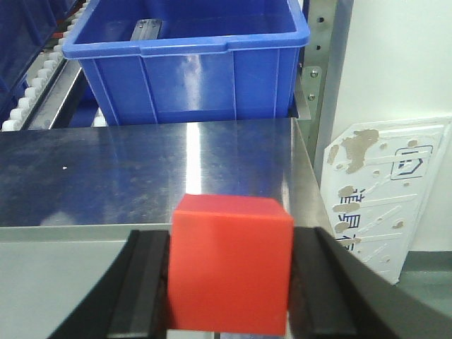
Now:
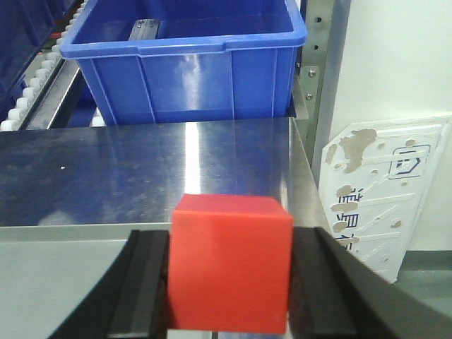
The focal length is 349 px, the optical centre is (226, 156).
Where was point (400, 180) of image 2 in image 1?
[402, 181]
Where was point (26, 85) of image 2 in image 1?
[28, 85]
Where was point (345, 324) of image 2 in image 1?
on the gripper
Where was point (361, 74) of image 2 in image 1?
[363, 74]
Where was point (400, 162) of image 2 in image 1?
[402, 163]
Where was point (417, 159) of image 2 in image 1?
[420, 159]
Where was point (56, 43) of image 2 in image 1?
[58, 43]
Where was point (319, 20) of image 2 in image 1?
[321, 20]
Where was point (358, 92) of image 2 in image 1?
[360, 92]
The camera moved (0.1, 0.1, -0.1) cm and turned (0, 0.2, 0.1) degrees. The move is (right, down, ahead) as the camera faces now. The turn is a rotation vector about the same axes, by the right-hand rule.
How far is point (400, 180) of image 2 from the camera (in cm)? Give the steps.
Match in image 1: (402, 181)
Lens distortion: small
Corrected for the turn = (402, 181) rotated by (0, -0.2, -0.1) degrees = (401, 181)
Shift in x = 401 - 400 = 1 px, too small to triangulate
Depth by eye: about 96.1 cm
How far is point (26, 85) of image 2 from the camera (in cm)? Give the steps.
Match in image 1: (28, 85)
Lens distortion: small
Corrected for the turn = (28, 85) rotated by (0, -0.2, -0.1) degrees = (26, 85)
Shift in x = 26 - 26 = 0 px, too small to triangulate
Depth by eye: about 80.7 cm
